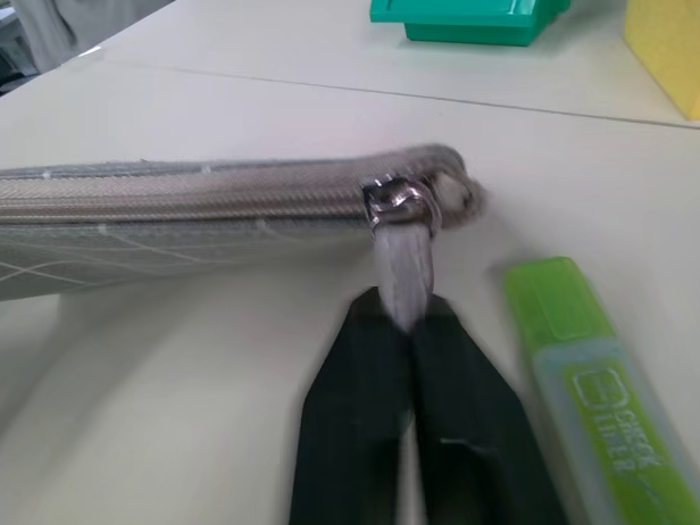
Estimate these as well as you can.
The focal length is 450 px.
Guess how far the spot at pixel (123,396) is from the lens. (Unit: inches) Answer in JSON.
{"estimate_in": 7.1}
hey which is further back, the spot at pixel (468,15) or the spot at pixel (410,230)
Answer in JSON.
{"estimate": "spot at pixel (468,15)"}
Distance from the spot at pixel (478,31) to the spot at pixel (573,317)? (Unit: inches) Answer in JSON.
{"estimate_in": 9.2}
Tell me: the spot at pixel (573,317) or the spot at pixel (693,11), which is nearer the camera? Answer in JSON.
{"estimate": "spot at pixel (573,317)"}
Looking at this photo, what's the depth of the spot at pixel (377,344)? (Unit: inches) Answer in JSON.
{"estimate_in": 2.8}
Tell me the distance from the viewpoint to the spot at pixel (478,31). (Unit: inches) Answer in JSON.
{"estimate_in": 11.7}
